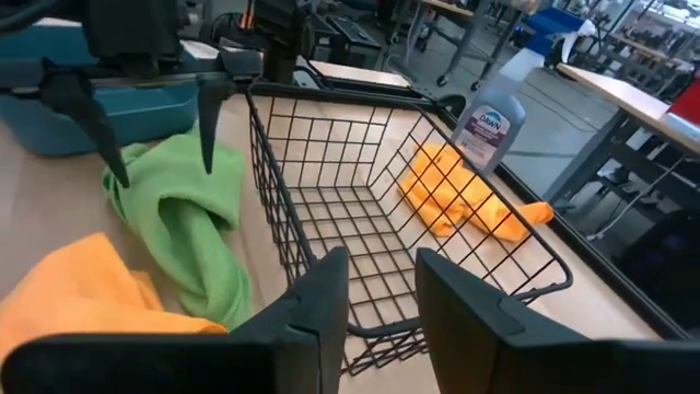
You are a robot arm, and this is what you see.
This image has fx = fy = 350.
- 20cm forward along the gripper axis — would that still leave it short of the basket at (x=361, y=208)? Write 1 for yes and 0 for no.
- 1
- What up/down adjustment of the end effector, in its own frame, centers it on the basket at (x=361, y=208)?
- 11.4cm down
